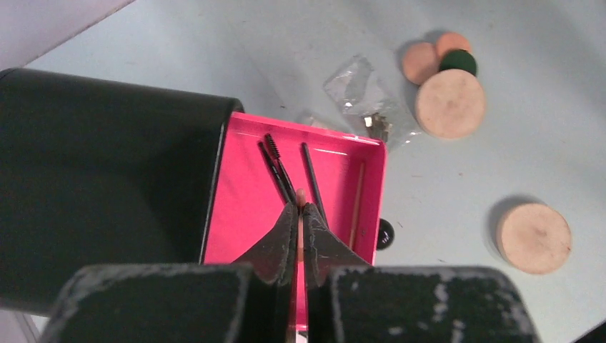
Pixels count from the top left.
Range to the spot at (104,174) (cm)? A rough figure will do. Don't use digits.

twenty-three centimetres

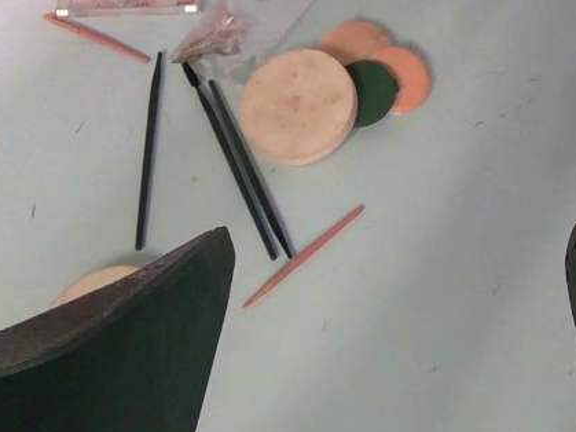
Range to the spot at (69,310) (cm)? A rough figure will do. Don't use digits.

ten centimetres

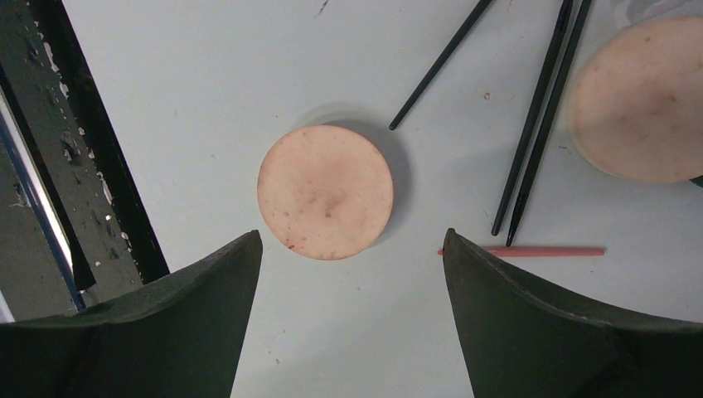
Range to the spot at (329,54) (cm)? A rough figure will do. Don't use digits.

twenty-three centimetres

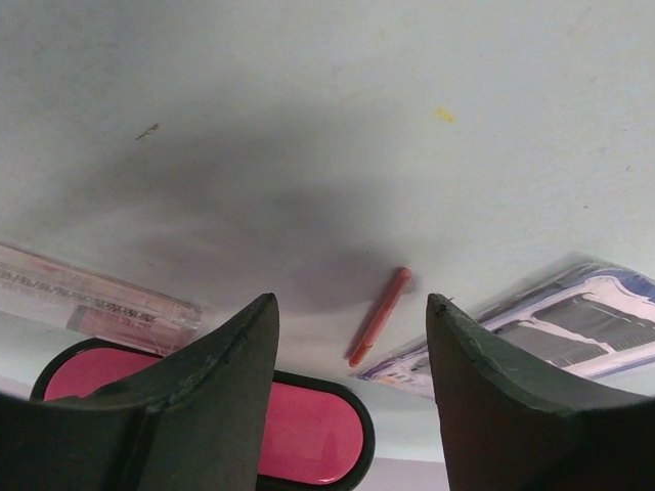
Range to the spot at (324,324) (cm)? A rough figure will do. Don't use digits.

twenty centimetres

